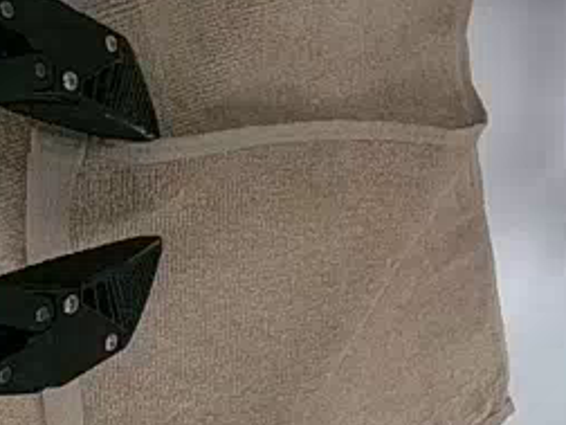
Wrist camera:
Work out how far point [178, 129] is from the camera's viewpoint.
I'd estimate 0.220 m.
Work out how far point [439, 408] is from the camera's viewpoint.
I'd estimate 0.380 m.
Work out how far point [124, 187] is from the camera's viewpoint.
I'd estimate 0.218 m.
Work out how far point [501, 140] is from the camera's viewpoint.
I'd estimate 0.328 m.
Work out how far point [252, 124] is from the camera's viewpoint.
I'd estimate 0.236 m.
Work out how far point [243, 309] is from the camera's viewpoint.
I'd estimate 0.264 m.
